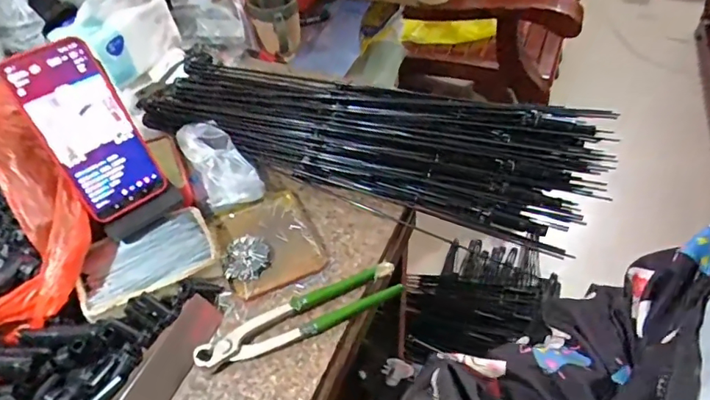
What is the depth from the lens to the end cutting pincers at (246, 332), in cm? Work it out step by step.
Opposite edges: (197, 366), (397, 287)
Real span across the view ~ 20.2 cm
Span in pixels = sqrt((397 - 197)**2 + (366 - 287)**2) = 215 px
Focal length ~ 490 px
Distance from the camera = focal length * real span / span in pixels = 490 * 20.2 / 215 = 46.0 cm
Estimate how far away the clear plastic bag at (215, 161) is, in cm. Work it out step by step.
Opposite edges: (200, 122), (240, 204)
Real span across the view ~ 10.4 cm
Span in pixels = sqrt((240 - 200)**2 + (204 - 122)**2) = 91 px
Distance from the camera = focal length * real span / span in pixels = 490 * 10.4 / 91 = 56.0 cm
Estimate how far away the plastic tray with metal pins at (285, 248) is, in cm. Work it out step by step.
Opposite edges: (222, 267), (316, 227)
Real span across the view ~ 10.9 cm
Span in pixels = sqrt((316 - 222)**2 + (267 - 227)**2) = 102 px
Distance from the camera = focal length * real span / span in pixels = 490 * 10.9 / 102 = 52.4 cm
